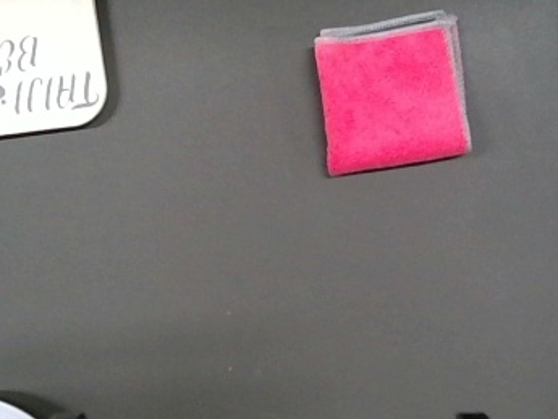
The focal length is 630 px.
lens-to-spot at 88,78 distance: 0.563 metres
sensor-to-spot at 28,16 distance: 0.566 metres
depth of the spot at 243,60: 0.548 metres
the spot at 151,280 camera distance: 0.580 metres
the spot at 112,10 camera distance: 0.557 metres
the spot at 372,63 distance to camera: 0.520 metres
